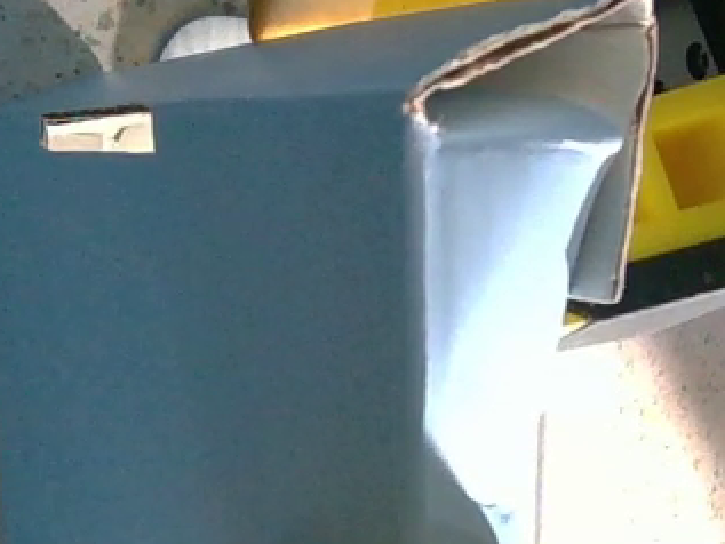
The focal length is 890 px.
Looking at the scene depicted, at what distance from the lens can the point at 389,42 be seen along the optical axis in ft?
0.289

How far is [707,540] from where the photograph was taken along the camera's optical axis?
13.98 inches

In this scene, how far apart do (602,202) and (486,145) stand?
2.1 cm

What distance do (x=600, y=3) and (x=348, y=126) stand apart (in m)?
0.025

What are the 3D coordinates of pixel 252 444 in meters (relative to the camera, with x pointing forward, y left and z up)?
(0.090, 0.011, -0.018)

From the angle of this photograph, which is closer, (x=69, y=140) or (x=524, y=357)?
(x=524, y=357)

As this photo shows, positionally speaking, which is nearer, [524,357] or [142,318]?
[524,357]

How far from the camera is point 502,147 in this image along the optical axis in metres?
0.073

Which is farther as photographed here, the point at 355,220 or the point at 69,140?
the point at 69,140

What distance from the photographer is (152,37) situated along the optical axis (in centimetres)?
18.8

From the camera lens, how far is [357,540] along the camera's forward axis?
0.258 ft

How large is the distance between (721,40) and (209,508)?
113 millimetres

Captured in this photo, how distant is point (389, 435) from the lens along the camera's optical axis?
74 mm

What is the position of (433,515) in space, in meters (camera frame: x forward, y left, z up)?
(0.075, -0.006, -0.021)

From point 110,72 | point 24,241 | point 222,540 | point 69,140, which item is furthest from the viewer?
point 110,72

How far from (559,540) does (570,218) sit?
0.238m

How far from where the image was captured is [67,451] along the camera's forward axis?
13.7 centimetres

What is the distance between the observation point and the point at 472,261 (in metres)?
0.073

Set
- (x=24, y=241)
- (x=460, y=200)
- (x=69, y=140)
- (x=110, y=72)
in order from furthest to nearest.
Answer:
1. (x=110, y=72)
2. (x=24, y=241)
3. (x=69, y=140)
4. (x=460, y=200)

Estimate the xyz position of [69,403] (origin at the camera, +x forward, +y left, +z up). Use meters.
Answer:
(0.134, 0.044, -0.020)

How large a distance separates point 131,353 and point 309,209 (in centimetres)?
4.5

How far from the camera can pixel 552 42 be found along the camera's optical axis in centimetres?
7.9
